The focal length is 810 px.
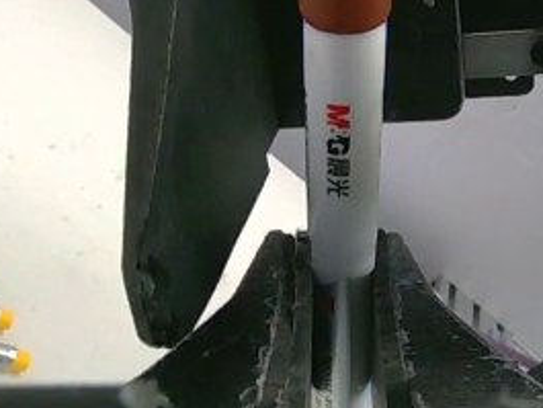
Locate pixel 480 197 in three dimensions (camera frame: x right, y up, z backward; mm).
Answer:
(189, 6, -714)

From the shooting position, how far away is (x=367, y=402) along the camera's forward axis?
136 millimetres

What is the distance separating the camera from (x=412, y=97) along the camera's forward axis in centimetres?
16.1

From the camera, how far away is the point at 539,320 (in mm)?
747

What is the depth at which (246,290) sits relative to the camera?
0.369 feet

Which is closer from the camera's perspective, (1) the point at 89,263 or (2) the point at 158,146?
(2) the point at 158,146

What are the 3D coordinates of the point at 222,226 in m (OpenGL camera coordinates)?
(-0.007, -0.003, -0.124)

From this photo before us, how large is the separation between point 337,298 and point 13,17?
0.54 m

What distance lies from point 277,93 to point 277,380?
8.7 centimetres

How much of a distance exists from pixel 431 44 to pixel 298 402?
83 millimetres

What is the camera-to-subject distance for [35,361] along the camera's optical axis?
0.38m

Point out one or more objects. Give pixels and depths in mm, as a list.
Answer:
- pen (345, 167): 99 mm

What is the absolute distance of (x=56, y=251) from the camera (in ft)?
1.46

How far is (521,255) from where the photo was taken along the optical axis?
2.381ft

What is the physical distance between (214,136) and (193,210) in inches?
0.56

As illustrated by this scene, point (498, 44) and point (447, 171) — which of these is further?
point (447, 171)

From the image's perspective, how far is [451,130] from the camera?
69.7 centimetres

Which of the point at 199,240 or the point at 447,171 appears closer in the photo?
the point at 199,240
